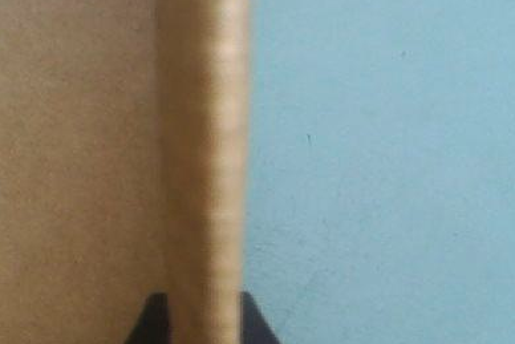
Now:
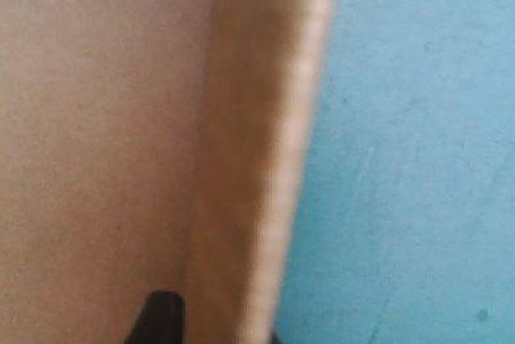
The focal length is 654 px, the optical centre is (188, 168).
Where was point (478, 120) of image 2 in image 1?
[264, 287]
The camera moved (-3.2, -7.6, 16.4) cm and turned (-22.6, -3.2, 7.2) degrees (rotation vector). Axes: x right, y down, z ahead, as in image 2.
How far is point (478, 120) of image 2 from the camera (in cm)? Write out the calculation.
Same point in image 1: (264, 287)
Lens distortion: small
Corrected for the turn = (264, 287) rotated by (22.6, 3.2, -7.2) degrees = (301, 13)
Parallax in x = 301 − 478 = -177 px
Pixels from centre = 301 − 188 = 113 px
Depth = (focal length × move right − pixels from centre × move ahead) / parallax = (654 × (-3.2) − 113 × 16.4) / (-177) = (-2092.8 − 1853.2) / (-177) = -3946 / (-177) = 22.3 cm
